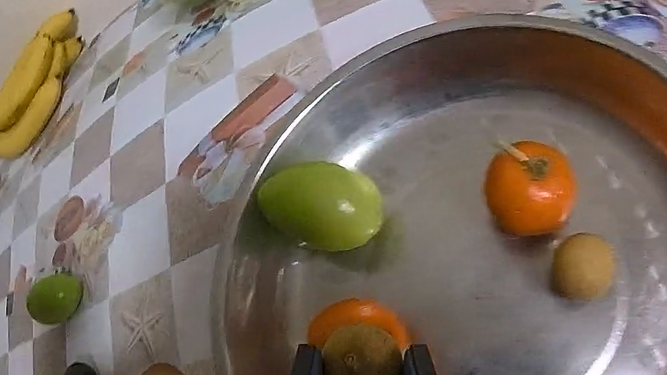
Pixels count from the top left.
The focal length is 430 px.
Query: Tell me how wide the large green mango-like fruit at pixel (x=321, y=204) is. Give it in cm. Spell it out.
Result: Four centimetres.
Query: Is the large green mango-like fruit at pixel (x=321, y=204) or is the stemmed orange the farther one from the camera?
Result: The large green mango-like fruit.
Query: What is the longest dimension of the large green mango-like fruit at pixel (x=321, y=204) in cm? Spell it out.
Result: Six centimetres.
Query: Looking at this photo, what's the depth of the brownish-green round fruit at pixel (x=363, y=366) in cm? Spell it out.
Result: Twelve centimetres.
Query: what's the real distance the brownish-green round fruit at pixel (x=363, y=366) to the small tan round fruit at pixel (x=583, y=266)
Give it in cm. Spell it out.
Result: Nine centimetres.
